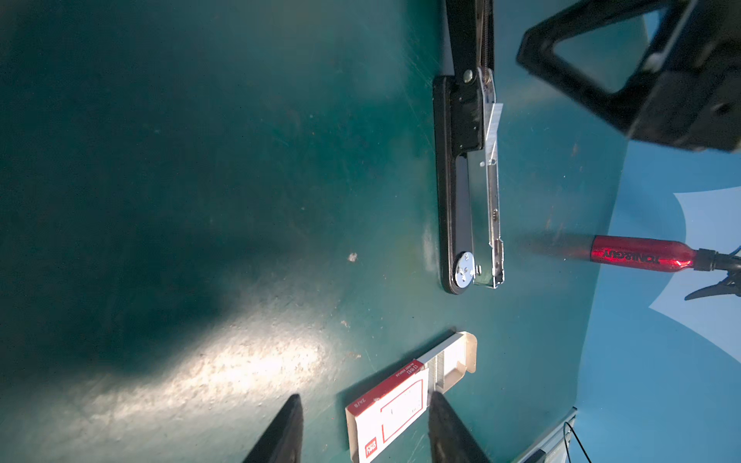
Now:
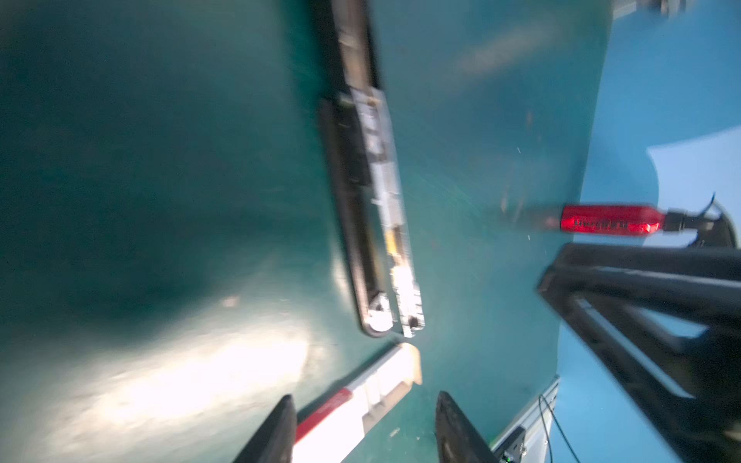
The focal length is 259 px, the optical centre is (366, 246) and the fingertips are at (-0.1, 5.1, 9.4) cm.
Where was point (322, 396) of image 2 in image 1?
[399, 362]
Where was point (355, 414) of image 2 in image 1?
[422, 386]
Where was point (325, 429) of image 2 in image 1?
[399, 394]
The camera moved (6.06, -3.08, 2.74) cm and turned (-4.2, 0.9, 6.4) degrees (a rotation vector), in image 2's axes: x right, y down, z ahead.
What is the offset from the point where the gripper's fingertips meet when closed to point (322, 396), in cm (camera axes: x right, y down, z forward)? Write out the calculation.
In image 1: (399, 362)
Lens distortion: small
Without the rotation = (399, 362) rotated by (4.2, -0.9, -6.4) degrees = (405, 336)
Shift in x = 405 - 322 = 83 px
Pixels from centre = 405 - 366 = 39 px
Depth = (focal length * move right - pixels from centre * move ahead) / shift = (259 * 6.06 - 39 * 2.74) / 83 = (1569.54 - 106.86) / 83 = 1462.68 / 83 = 17.6 cm
Right of the camera ~ -3.0 cm
Down from the camera ~ 9.4 cm
Offset = (right, down, depth) - fingertips = (-3.0, 9.4, 17.6) - (-0.1, 5.1, 9.4) = (-2.9, 4.3, 8.2) cm
Would closing now pinch that exact spot? no
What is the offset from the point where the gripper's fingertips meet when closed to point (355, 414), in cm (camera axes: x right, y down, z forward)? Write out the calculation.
In image 1: (422, 386)
Lens distortion: small
Without the rotation = (422, 386) rotated by (4.2, -0.9, -6.4) degrees = (430, 355)
Shift in x = 430 - 355 = 75 px
Pixels from centre = 430 - 366 = 64 px
Depth = (focal length * move right - pixels from centre * move ahead) / shift = (259 * 6.06 - 64 * 2.74) / 75 = (1569.54 - 175.36) / 75 = 1394.18 / 75 = 18.6 cm
Right of the camera ~ -0.8 cm
Down from the camera ~ 11.1 cm
Offset = (right, down, depth) - fingertips = (-0.8, 11.1, 18.6) - (-0.1, 5.1, 9.4) = (-0.7, 6.0, 9.2) cm
Would closing now pinch that exact spot? no
